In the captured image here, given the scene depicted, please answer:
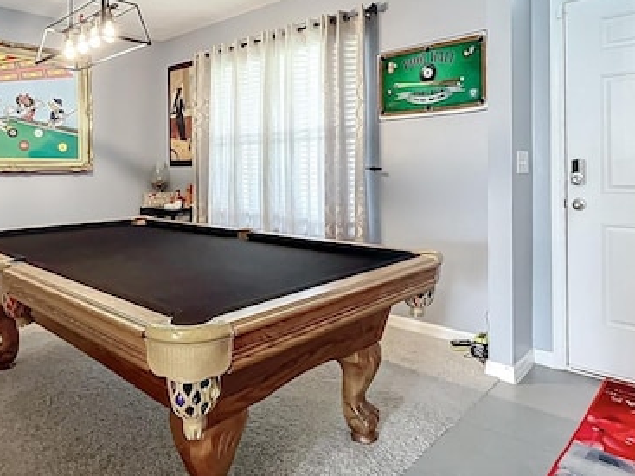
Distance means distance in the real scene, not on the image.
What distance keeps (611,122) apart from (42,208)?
4302mm

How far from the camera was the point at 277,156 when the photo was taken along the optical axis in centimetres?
377

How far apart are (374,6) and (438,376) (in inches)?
94.7

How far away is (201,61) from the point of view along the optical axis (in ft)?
13.7

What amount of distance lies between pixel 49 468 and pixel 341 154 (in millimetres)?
2440

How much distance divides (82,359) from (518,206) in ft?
8.36

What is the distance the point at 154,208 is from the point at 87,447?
3016mm

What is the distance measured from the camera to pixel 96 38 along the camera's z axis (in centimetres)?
234

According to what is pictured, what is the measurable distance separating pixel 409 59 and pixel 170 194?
8.91 feet

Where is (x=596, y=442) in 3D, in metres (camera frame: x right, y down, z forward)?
(1.08, 0.78, 2.07)

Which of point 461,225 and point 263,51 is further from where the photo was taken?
point 263,51

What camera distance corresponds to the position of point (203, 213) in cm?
443

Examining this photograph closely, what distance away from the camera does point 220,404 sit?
4.28ft

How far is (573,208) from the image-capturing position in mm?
2615

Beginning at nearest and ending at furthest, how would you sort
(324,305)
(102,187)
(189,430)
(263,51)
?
(189,430) < (324,305) < (263,51) < (102,187)

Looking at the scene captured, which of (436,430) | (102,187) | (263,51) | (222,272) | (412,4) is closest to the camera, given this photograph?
(222,272)

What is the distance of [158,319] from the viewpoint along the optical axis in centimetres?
114

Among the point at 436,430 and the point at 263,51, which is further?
the point at 263,51

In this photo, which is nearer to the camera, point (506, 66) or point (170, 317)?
point (170, 317)

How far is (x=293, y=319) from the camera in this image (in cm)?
128

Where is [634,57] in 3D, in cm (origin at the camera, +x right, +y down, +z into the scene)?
(154, -90, 235)

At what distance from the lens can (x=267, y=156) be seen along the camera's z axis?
12.5ft

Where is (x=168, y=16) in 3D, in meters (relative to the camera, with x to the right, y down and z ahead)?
(-1.36, -2.01, 3.95)
